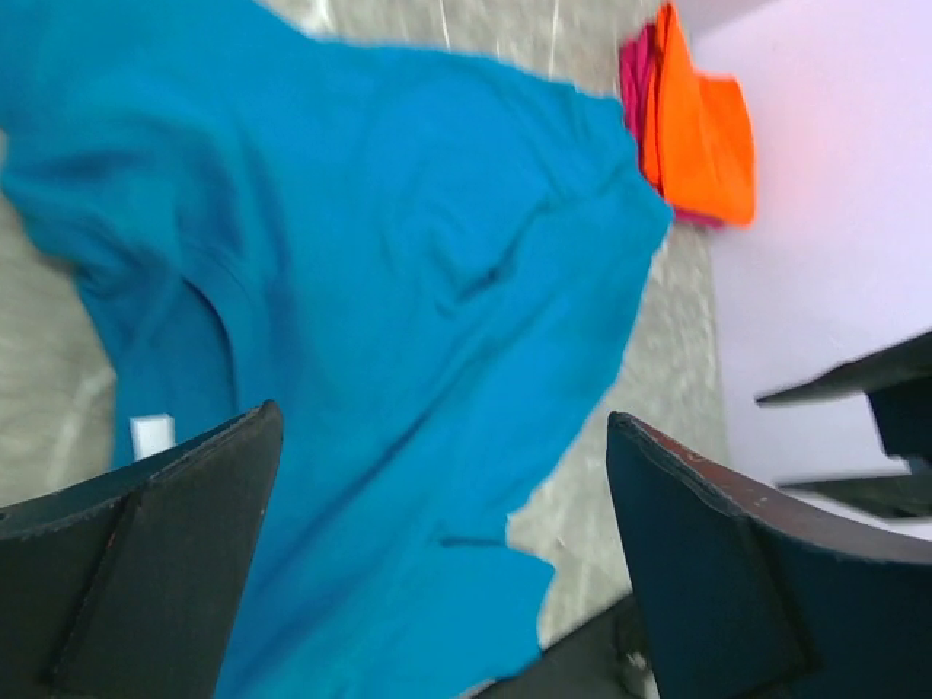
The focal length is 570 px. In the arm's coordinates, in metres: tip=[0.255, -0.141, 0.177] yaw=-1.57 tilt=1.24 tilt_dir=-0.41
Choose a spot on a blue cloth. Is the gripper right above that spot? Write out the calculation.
Blue cloth: pixel (396, 243)
Spot straight below the gripper: (188, 430)
Error right in the image ≈ 0.117 m
Error up in the image ≈ 0.120 m
Image right, in the arm's axes = (cos(yaw), sin(yaw)) = (cos(-1.57), sin(-1.57)) = (0.001, -1.000)
Image up, in the arm's axes = (-sin(yaw), cos(yaw)) = (1.000, 0.001)
Move = error right × image right + error up × image up = 0.117 × (0.001, -1.000) + 0.120 × (1.000, 0.001) = (0.120, -0.117) m
Goal = tip + move = (0.255, -0.141) + (0.120, -0.117) = (0.375, -0.258) m
Length of the move = √(0.120² + (-0.117)²) = 0.168 m
Lined up (within 0.02 m)? 0.168 ≥ 0.02, so no
